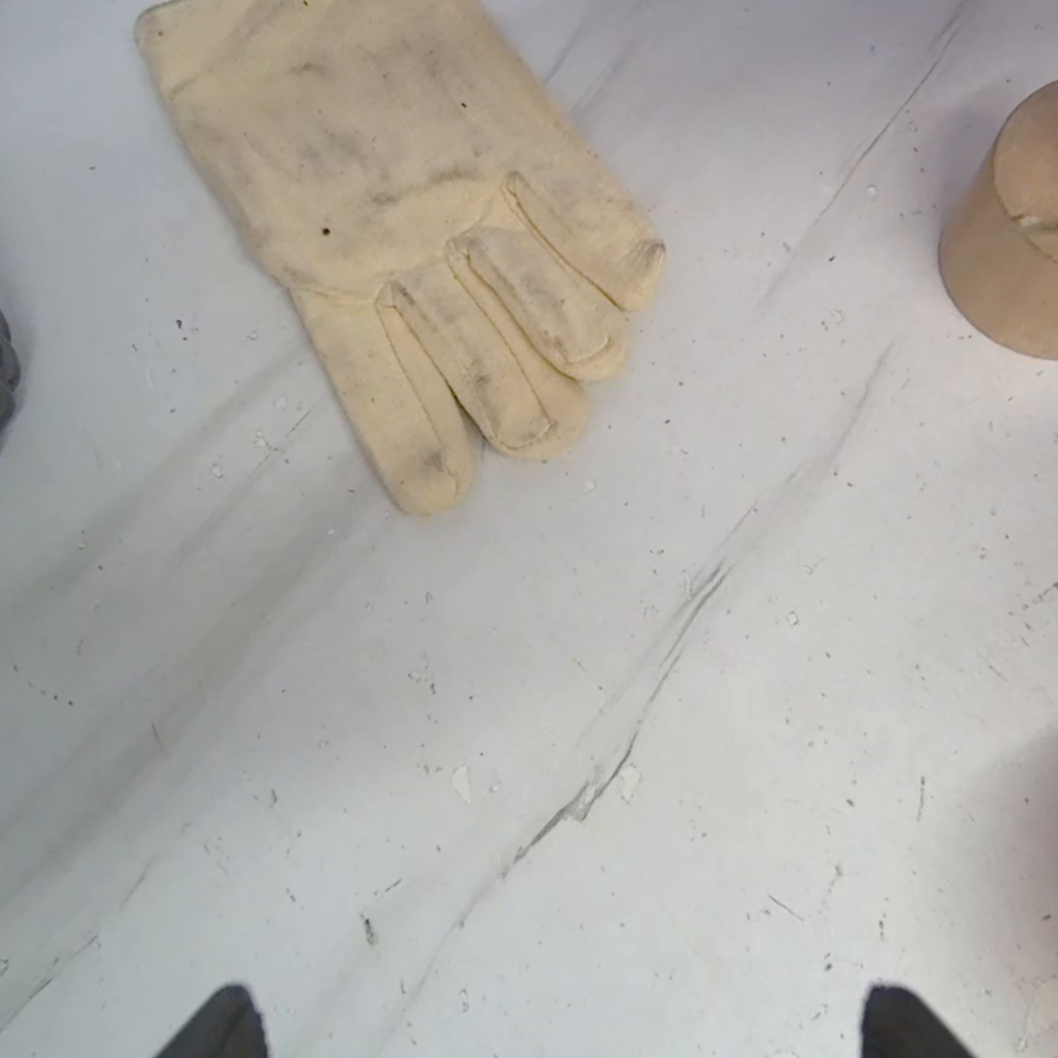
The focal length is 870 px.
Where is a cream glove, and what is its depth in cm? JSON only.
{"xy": [427, 206], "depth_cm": 34.0}
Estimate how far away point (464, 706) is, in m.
0.297
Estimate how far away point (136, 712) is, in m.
0.302
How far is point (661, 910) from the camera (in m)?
0.277
